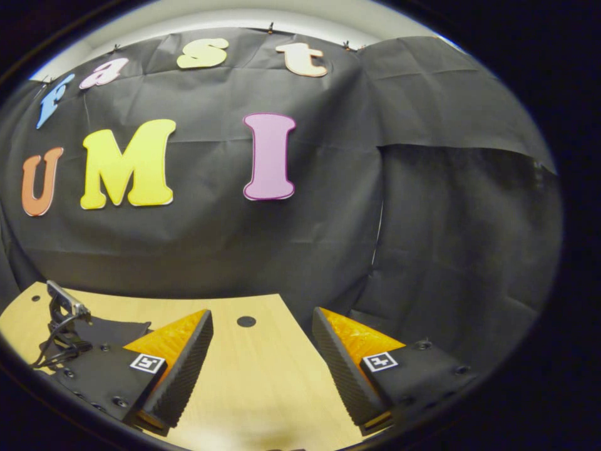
need distance the spot at pixel <205, 183> to the spot at pixel <117, 168>
(Unit: centimetres) Round it. Format: JSON
Answer:
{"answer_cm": 32}
Distance of the spot at pixel <335, 216> from the lens, in centimetres? Round it. Format: JSON
Answer:
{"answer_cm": 76}
Of the two, the spot at pixel <117, 168> and the spot at pixel <218, 359>, which is closest to the camera? Format: JSON
Answer:
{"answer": "spot at pixel <218, 359>"}
does the spot at pixel <238, 221> sit further than 100 centimeters away from the lens
Format: JSON
Answer:
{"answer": false}
What is the distance between the camera and the spot at pixel <205, 183>, in centimetres? Round it. Format: JSON
Answer:
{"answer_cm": 55}
